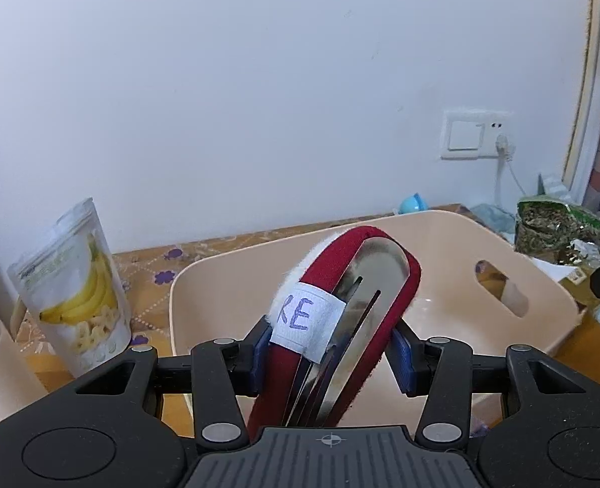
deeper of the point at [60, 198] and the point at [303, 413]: point at [60, 198]
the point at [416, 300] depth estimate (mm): 409
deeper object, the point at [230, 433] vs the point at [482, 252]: point at [482, 252]
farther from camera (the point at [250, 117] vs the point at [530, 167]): point at [530, 167]
